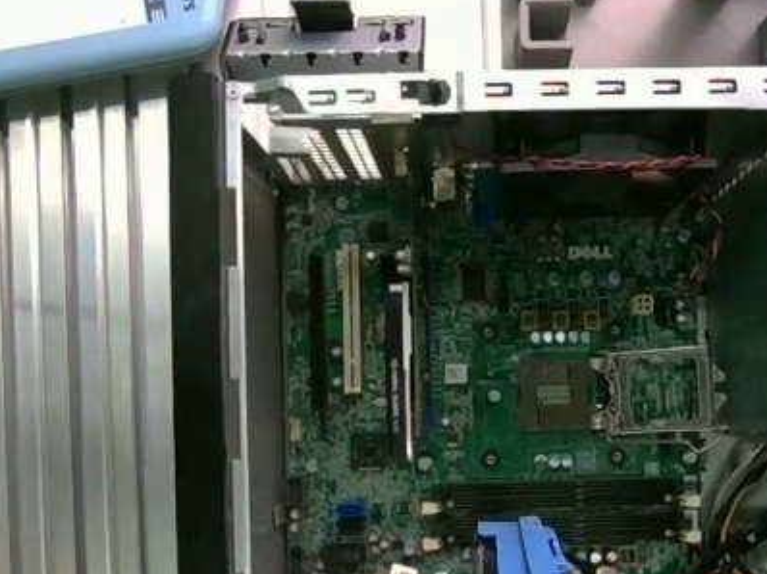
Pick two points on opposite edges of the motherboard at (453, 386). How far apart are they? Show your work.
Physical size ≈ 24.6 cm
Edges: (285, 390), (711, 382)
Apparent size = √((711 − 285)² + (390 − 382)²) = 426 px
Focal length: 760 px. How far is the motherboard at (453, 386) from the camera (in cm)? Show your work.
Depth = focal length × physical size ÷ apparent size = 760 × 24.6 ÷ 426 = 43.9 cm
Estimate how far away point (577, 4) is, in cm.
46.2
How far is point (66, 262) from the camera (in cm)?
46.3
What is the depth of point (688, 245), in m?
0.453
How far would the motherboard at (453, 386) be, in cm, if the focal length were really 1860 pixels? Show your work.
Depth = focal length × physical size ÷ apparent size = 1860 × 24.6 ÷ 426 = 107.4 cm
